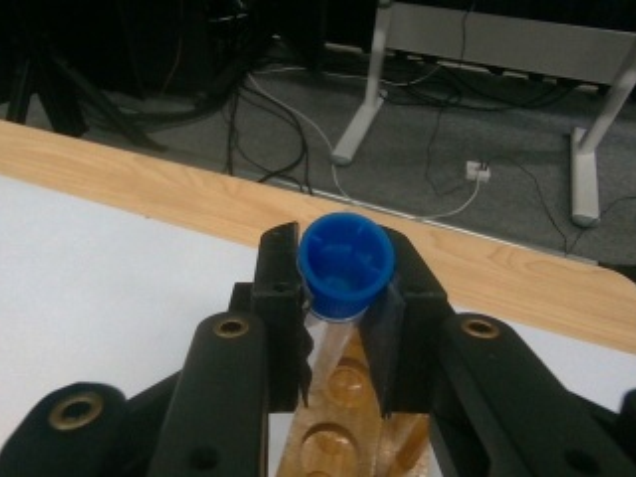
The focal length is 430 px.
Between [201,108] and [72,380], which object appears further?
[201,108]

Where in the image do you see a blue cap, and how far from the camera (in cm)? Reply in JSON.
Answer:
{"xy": [346, 261], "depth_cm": 9.7}

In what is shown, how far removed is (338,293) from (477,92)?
1.94 metres

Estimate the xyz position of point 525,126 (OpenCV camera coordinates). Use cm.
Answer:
(76.8, -41.8, 165.5)

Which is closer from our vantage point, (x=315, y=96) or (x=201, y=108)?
(x=201, y=108)

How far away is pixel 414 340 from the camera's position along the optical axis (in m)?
0.08

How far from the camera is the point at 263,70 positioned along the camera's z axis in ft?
6.22

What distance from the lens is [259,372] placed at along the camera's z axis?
6.0 cm

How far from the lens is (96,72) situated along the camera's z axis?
139.0cm

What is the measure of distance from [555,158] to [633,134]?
37.2 cm

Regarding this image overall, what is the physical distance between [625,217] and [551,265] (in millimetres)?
1207

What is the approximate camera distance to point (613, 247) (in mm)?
1262

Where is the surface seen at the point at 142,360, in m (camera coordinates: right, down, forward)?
(-0.115, 0.080, 0.273)

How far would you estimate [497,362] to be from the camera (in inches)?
2.50

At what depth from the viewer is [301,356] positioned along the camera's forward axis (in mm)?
82

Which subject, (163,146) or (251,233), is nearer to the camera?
(251,233)

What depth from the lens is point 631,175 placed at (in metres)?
1.48

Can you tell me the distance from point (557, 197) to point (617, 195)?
196 millimetres
